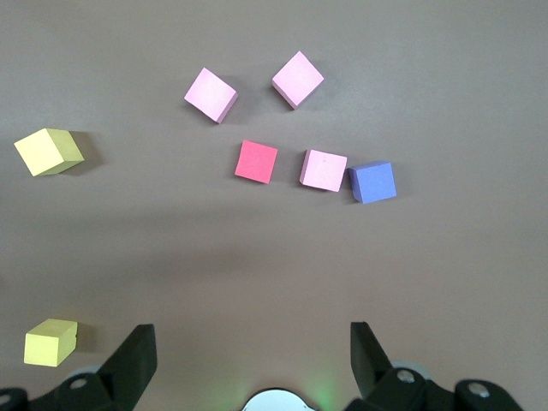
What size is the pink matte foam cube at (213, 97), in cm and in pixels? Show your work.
Real size ≈ 6.9 cm
Opposite edges: (193, 82), (229, 108)
Apparent size = sqrt((229 - 193)^2 + (108 - 82)^2) = 44 px
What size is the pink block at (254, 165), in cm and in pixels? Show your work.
Real size ≈ 6.0 cm
Opposite edges: (251, 179), (260, 145)
Apparent size = sqrt((260 - 251)^2 + (179 - 145)^2) = 35 px
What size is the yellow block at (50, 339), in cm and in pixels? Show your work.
Real size ≈ 8.3 cm
Opposite edges: (48, 366), (52, 320)
Apparent size = sqrt((52 - 48)^2 + (366 - 320)^2) = 46 px
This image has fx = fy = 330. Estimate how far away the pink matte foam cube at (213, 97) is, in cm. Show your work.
Depth = focal length * real size / apparent size = 330 * 6.9 / 44 = 51.8 cm
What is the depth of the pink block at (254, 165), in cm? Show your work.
Depth = focal length * real size / apparent size = 330 * 6.0 / 35 = 56.6 cm
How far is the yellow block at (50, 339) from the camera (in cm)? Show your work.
Depth = focal length * real size / apparent size = 330 * 8.3 / 46 = 59.5 cm
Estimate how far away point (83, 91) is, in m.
0.586
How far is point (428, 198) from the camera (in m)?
0.622
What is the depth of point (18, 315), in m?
0.662
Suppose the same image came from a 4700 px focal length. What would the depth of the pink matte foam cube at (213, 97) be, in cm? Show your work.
Depth = focal length * real size / apparent size = 4700 * 6.9 / 44 = 737.0 cm
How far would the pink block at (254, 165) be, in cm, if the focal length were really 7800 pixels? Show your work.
Depth = focal length * real size / apparent size = 7800 * 6.0 / 35 = 1337.1 cm
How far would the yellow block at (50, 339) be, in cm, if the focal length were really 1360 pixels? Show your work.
Depth = focal length * real size / apparent size = 1360 * 8.3 / 46 = 245.4 cm
